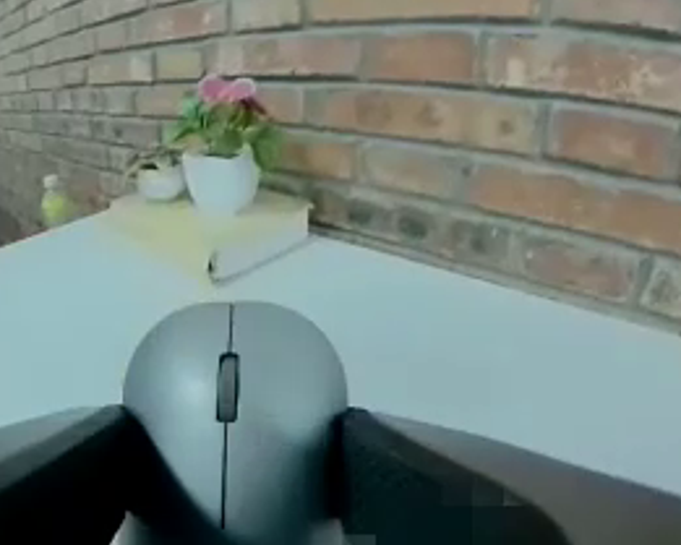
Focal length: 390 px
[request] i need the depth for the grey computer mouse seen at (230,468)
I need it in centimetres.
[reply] approximately 8.2 centimetres
